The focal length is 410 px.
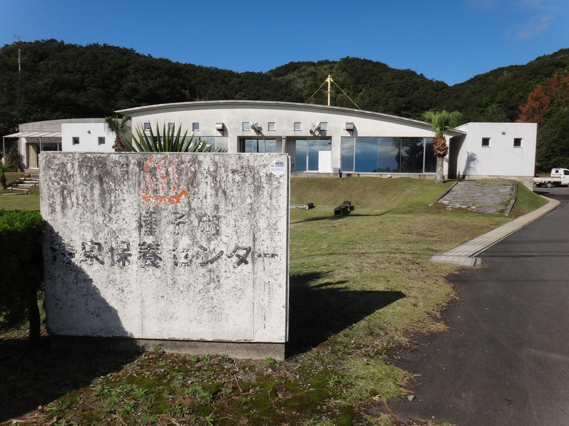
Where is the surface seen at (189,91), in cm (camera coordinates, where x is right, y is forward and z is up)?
(-1675, 7181, 2139)

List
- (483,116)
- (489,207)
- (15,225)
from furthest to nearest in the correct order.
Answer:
1. (483,116)
2. (489,207)
3. (15,225)

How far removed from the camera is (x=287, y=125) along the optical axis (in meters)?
31.0

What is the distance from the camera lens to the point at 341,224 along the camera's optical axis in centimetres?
1480

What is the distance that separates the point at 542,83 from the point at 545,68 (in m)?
4.58

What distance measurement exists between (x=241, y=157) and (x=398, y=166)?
1072 inches

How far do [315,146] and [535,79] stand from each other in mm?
46819

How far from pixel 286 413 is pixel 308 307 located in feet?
8.23

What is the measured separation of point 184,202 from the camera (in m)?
3.83

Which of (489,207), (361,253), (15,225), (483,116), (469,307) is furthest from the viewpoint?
(483,116)

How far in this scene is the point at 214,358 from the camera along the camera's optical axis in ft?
12.9

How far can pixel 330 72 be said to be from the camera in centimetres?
7956

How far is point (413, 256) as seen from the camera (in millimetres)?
8742

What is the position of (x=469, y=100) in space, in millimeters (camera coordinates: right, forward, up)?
(27430, 60562, 16630)

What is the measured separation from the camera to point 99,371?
3.75 meters

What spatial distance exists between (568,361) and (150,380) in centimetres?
400

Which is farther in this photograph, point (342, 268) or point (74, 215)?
point (342, 268)

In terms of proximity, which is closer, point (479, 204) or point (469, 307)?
point (469, 307)

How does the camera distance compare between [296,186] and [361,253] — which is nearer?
[361,253]

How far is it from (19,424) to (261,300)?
2050mm

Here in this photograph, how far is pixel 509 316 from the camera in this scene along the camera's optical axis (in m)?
5.27

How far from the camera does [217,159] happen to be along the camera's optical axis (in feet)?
12.4

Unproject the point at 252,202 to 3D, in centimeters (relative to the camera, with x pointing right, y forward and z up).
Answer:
(-29, 376, 10)
